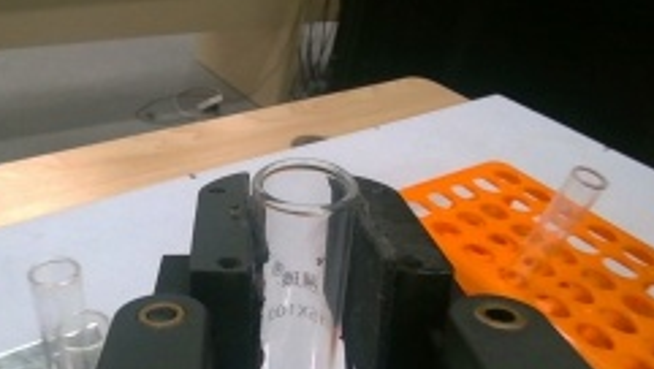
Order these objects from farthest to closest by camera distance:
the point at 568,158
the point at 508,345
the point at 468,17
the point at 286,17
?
the point at 286,17, the point at 468,17, the point at 568,158, the point at 508,345

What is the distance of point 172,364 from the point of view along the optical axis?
62mm

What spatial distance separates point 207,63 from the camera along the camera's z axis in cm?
232.1

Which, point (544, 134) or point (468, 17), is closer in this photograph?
point (544, 134)

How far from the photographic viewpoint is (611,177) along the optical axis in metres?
0.557

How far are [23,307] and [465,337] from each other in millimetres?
278

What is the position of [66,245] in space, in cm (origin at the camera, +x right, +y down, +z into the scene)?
(-15.6, 3.6, 33.3)

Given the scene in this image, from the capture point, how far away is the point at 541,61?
4.343ft

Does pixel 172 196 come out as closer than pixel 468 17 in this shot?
Yes

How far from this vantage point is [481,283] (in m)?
0.315

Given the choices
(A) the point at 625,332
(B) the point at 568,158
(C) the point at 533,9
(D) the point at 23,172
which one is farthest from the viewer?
(C) the point at 533,9

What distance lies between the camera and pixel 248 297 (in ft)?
0.264

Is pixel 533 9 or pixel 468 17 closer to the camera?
pixel 533 9

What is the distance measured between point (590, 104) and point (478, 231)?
1.019m

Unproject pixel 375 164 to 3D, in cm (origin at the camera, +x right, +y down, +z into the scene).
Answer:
(3.7, -1.6, 49.6)

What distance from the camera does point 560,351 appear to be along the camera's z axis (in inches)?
2.80

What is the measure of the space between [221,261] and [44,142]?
175.4 centimetres

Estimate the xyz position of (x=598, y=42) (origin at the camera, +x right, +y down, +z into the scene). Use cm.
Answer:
(50.7, -26.9, 123.1)

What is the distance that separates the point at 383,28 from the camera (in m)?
1.530

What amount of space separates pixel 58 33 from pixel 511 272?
1.438m

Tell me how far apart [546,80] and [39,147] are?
1.310 m

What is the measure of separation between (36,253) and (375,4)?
1.299 metres

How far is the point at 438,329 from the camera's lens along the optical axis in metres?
0.083
